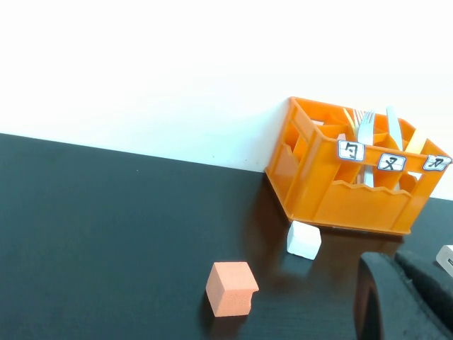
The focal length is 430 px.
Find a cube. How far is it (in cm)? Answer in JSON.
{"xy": [231, 285], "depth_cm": 40.2}
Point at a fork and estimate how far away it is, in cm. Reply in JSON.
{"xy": [365, 137], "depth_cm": 57.3}
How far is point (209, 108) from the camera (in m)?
0.622
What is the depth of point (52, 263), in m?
0.417
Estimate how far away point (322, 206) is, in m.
0.585
